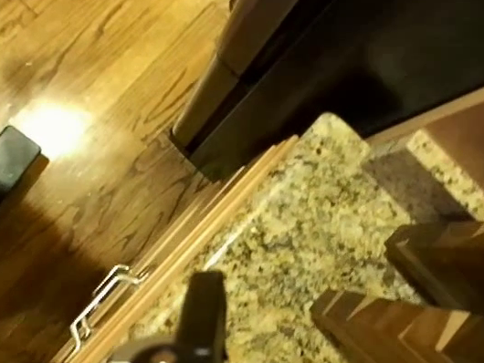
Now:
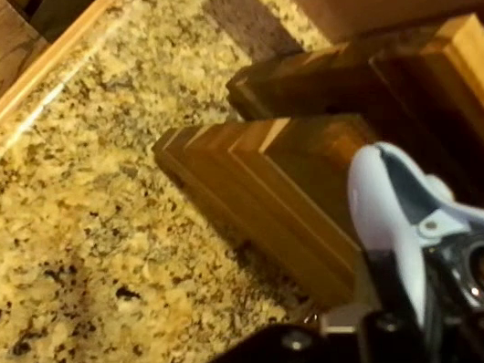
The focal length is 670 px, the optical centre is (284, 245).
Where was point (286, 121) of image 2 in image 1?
[465, 316]
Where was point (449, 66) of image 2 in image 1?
out of view
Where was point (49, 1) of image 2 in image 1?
[209, 142]
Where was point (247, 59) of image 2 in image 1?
[406, 215]
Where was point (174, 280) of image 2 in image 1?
out of view
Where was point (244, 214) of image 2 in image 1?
out of view
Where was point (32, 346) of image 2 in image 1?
out of view
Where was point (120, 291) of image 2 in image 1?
out of view
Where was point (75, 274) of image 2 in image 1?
out of view
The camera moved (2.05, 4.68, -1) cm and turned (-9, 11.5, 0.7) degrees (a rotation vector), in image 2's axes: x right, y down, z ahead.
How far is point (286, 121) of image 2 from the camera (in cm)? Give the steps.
Match in image 1: (465, 316)
Lens distortion: small
Without the rotation = (465, 316) rotated by (9, -11.5, -0.7) degrees = (326, 208)
Shift in y = 208 - 121 = 87 px
Pixels from centre = 208 - 245 = -37 px
Depth = (focal length · move down - pixels from centre · move ahead) / shift = (670 · 4.68 - (-37) · (-1)) / 87 = (3135.6 - 37) / 87 = 3098.6 / 87 = 35.6 cm
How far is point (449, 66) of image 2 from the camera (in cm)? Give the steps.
Match in image 1: out of view, so can't triangulate
Estimated depth ≈ 31.8 cm
